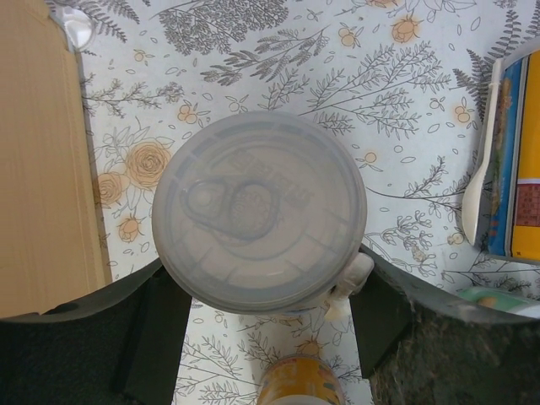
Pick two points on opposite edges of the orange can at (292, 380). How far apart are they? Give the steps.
Actual size ≈ 5.2 cm
Edges: (262, 380), (337, 380)
Size in pixels = 337 − 262 = 75 px
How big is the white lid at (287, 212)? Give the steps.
Actual size ≈ 6.7 cm
Edges: (153, 212), (365, 212)
Size in pixels = 365 − 153 = 212 px
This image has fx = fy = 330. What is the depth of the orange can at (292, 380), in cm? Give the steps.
Distance from the camera = focal length × actual size ÷ size in pixels = 330 × 5.2 ÷ 75 = 22.9 cm
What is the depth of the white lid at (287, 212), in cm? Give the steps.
Distance from the camera = focal length × actual size ÷ size in pixels = 330 × 6.7 ÷ 212 = 10.4 cm
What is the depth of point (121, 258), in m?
0.268
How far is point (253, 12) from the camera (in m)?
0.273
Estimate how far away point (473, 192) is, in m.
0.234
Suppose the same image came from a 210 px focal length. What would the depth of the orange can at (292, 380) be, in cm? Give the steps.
Distance from the camera = focal length × actual size ÷ size in pixels = 210 × 5.2 ÷ 75 = 14.6 cm
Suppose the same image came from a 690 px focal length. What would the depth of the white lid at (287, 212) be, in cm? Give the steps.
Distance from the camera = focal length × actual size ÷ size in pixels = 690 × 6.7 ÷ 212 = 21.8 cm
